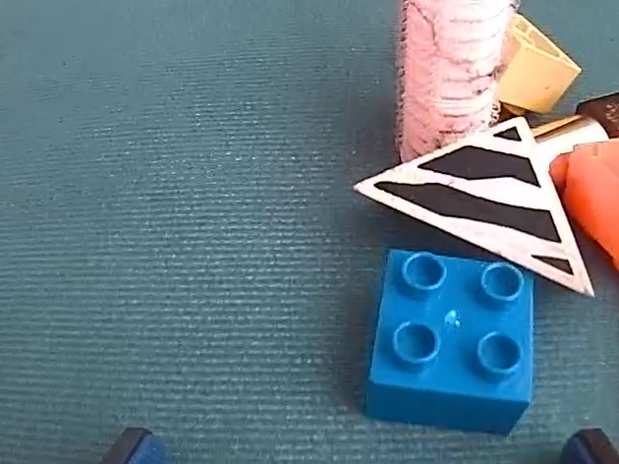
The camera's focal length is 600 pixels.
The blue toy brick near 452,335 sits 4.5 inches from the camera.
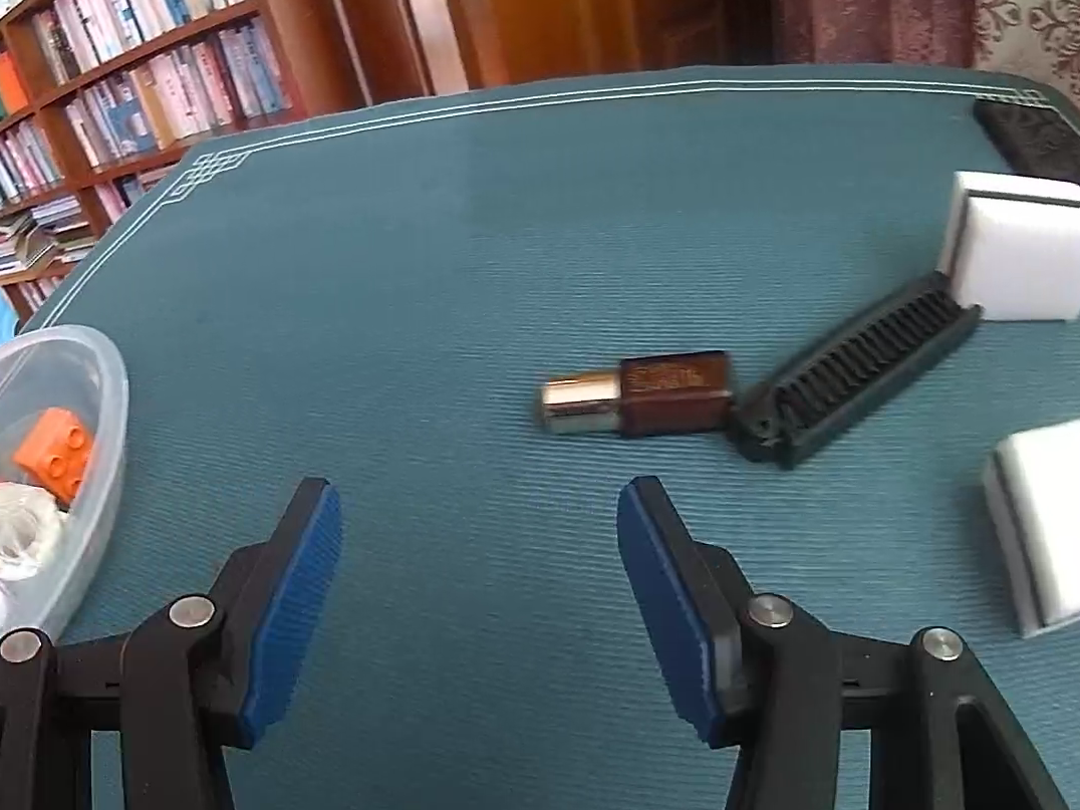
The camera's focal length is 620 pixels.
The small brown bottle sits 6.9 inches from the camera.
